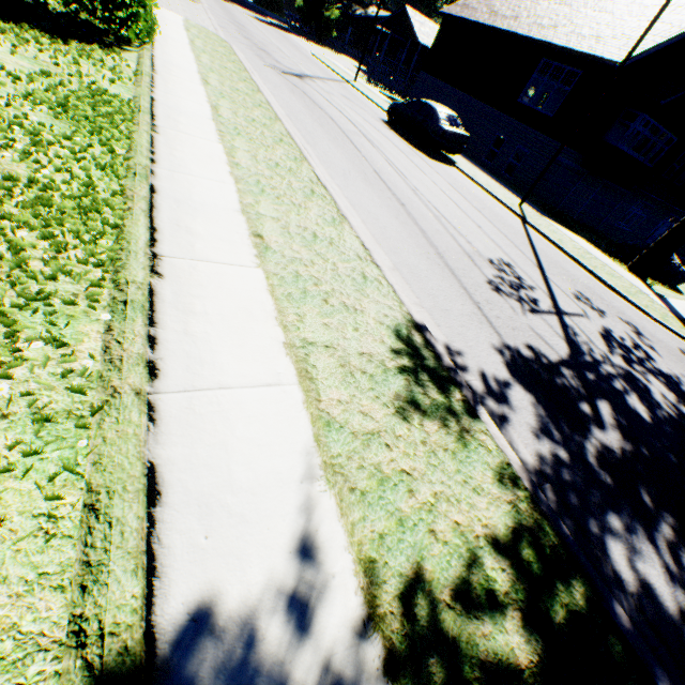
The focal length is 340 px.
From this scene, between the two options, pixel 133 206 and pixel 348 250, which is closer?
pixel 133 206

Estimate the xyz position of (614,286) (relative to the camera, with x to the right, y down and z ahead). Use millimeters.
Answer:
(8245, -1701, 10367)

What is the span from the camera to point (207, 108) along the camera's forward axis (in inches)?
308

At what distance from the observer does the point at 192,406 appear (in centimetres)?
258

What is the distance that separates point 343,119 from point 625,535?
15195 millimetres

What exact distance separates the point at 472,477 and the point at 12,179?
5.64 meters

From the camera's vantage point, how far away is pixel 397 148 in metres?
13.7

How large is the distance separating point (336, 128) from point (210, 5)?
26242mm

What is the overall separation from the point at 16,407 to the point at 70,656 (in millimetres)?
1492

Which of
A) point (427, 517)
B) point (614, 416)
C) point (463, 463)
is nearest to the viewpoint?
point (427, 517)

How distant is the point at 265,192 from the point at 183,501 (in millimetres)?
5092

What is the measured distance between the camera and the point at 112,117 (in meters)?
5.78

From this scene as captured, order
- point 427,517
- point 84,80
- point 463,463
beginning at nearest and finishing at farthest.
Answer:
point 427,517 → point 463,463 → point 84,80

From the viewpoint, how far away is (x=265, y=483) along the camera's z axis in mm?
2381

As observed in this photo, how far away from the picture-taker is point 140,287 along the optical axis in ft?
10.6

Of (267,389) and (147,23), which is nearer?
(267,389)

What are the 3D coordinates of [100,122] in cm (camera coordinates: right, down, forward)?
(-384, -348, 543)

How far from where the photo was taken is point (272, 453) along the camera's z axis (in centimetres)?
255

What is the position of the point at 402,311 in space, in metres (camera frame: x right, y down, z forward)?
(0.83, -0.42, 4.68)

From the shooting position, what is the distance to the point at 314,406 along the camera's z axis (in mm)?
2994

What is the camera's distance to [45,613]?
5.42 ft

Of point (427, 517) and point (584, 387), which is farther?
point (584, 387)

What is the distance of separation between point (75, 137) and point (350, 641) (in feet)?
22.1
